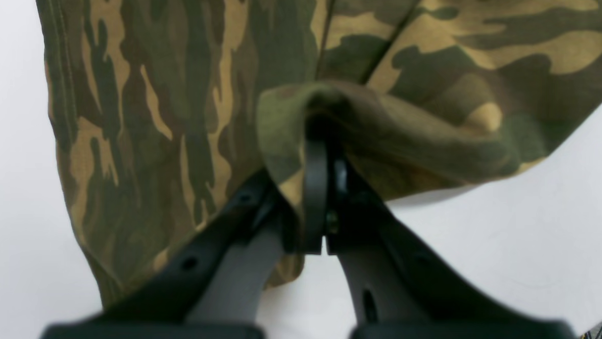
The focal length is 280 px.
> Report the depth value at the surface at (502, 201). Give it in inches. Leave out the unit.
4.6
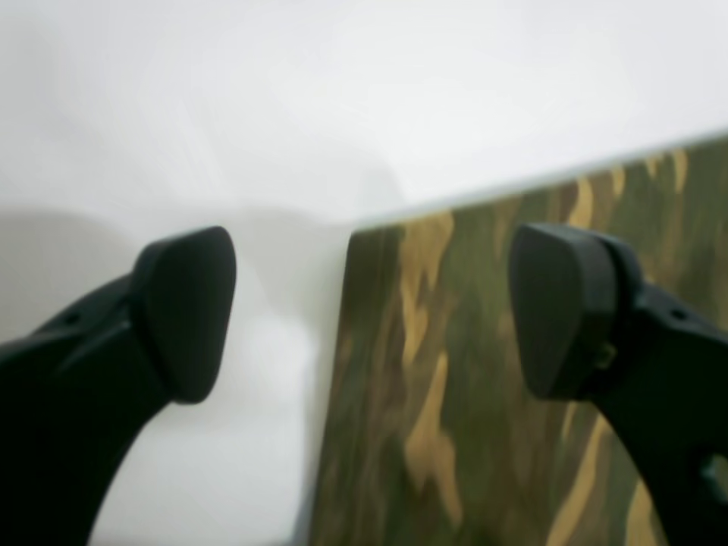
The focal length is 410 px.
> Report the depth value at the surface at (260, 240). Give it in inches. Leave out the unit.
6.9
